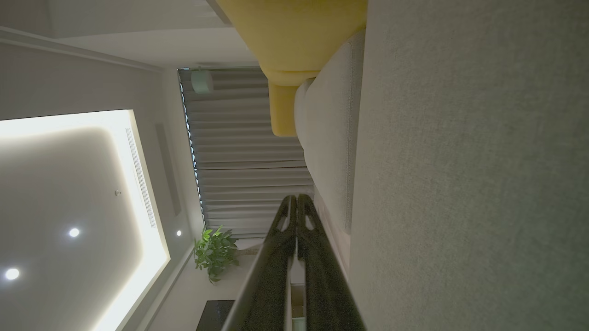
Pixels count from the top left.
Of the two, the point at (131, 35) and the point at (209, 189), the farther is the point at (209, 189).
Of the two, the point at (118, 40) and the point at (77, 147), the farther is the point at (77, 147).
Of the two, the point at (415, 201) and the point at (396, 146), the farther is the point at (396, 146).
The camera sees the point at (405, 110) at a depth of 21 cm.
